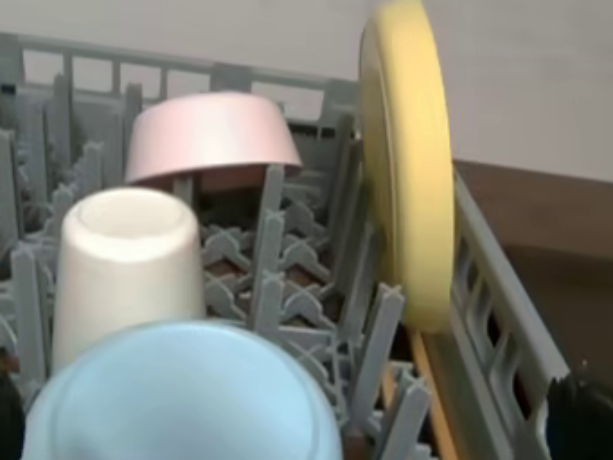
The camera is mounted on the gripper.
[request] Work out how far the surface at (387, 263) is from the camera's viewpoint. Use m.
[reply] 0.284m
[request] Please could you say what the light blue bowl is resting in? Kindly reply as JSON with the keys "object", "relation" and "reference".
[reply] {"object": "light blue bowl", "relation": "in", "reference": "grey dish rack"}
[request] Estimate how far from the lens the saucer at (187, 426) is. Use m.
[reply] 0.177m
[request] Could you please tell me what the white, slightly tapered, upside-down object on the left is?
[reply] It is a cup turned upside down.
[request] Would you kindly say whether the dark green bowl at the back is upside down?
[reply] It's upside down, but pink, not dark green.
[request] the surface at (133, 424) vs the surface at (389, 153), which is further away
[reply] the surface at (389, 153)
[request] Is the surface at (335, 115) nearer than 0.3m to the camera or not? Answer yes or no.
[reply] no
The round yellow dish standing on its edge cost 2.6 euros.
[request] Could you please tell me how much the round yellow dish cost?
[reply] The round yellow dish cost 2.6 euros.
